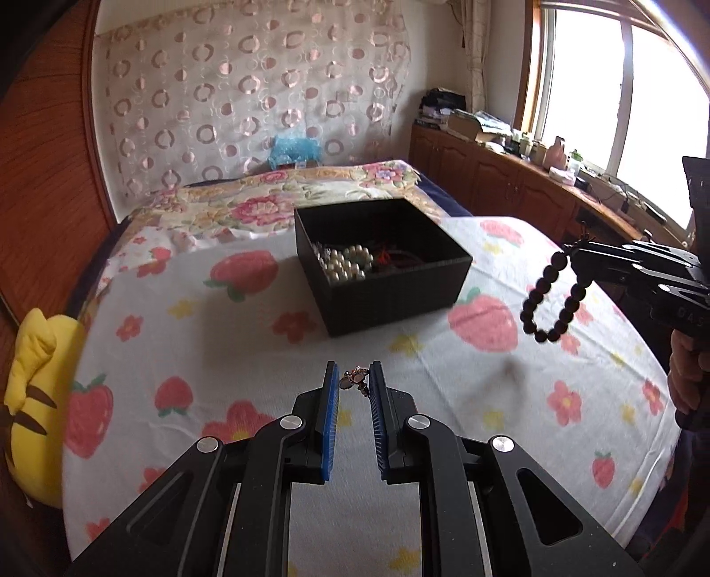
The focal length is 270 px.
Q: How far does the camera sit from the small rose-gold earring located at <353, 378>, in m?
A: 0.13
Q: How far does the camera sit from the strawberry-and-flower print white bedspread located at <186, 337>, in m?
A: 0.21
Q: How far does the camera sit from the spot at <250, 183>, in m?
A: 1.17
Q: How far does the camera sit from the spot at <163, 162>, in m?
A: 1.42
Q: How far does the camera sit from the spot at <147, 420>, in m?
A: 0.15
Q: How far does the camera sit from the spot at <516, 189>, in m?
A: 1.24
